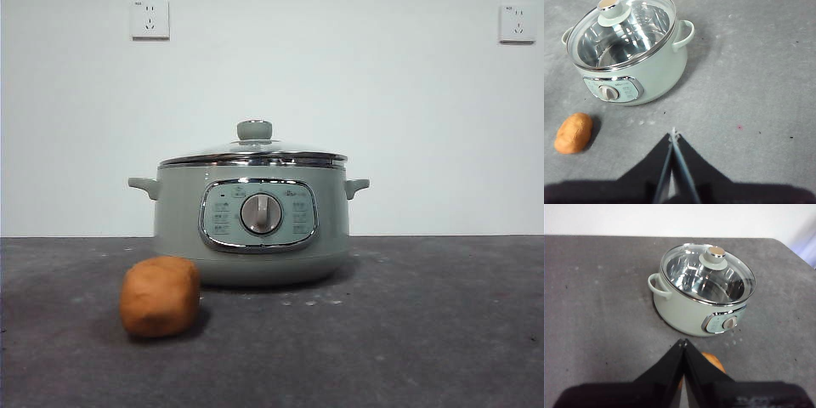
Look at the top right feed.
**Question:** Is the pot near (644, 75) to the gripper's left or to its right?
**Answer:** left

**Question:** How far in front of the tool tip does the pot near (644, 75) sit along the gripper's axis, ignoring sideways offset (cm)?
**Answer:** 29.1 centimetres

